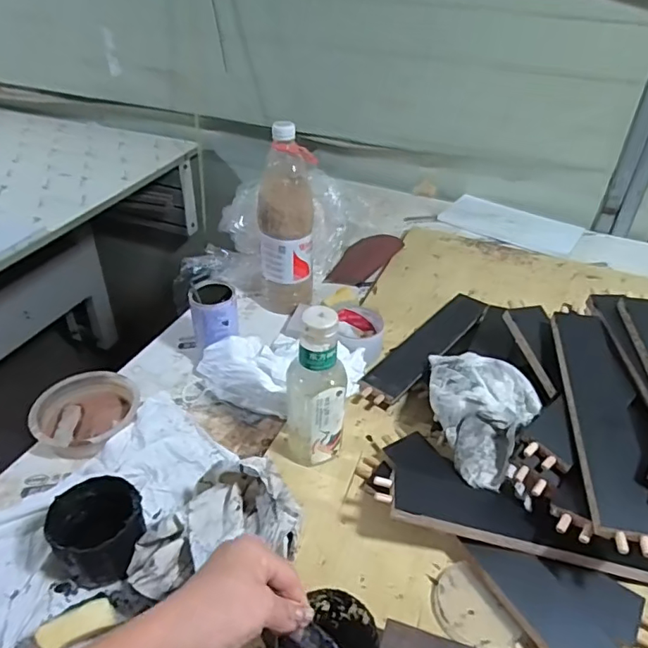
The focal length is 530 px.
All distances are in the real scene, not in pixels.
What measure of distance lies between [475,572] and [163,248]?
1.599m

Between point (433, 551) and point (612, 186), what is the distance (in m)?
0.947

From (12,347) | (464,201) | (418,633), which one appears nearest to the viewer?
(418,633)

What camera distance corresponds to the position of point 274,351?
77.4 centimetres

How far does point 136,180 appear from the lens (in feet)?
4.381

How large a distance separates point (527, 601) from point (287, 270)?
55.5 centimetres

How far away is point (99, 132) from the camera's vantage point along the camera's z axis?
1.548m

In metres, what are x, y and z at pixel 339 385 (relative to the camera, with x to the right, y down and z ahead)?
(0.017, 0.067, 0.578)

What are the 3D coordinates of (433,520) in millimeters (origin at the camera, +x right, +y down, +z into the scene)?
(108, 194, 522)

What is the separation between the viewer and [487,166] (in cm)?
134.7

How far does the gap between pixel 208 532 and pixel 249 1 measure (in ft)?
4.090

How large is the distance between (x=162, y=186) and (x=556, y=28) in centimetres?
106.7

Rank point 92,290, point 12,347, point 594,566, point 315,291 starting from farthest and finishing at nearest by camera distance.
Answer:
point 92,290
point 12,347
point 315,291
point 594,566

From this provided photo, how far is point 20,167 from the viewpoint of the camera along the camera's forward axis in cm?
135.5

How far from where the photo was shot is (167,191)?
5.021 ft

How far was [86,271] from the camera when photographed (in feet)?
5.649

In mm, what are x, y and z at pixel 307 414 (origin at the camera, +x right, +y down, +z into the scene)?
(-18, 99, 578)

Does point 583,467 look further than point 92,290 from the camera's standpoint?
No

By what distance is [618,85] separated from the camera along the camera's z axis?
3.731 feet

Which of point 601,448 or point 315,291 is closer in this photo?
point 601,448

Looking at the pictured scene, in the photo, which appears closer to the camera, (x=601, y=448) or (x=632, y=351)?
(x=601, y=448)

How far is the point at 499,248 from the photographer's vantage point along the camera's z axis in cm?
109.1

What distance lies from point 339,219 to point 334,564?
2.172 ft
